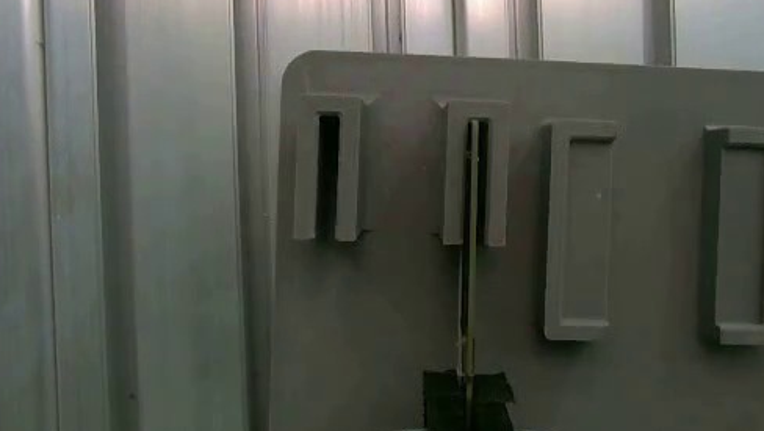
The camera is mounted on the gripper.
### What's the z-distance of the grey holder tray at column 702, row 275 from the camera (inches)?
Looks like 6.7 inches.

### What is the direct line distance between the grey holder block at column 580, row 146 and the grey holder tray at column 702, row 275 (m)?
They're about 0.051 metres apart.

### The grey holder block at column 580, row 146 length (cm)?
5.7 centimetres end to end.

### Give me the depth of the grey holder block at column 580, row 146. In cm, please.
Around 16.5 centimetres.

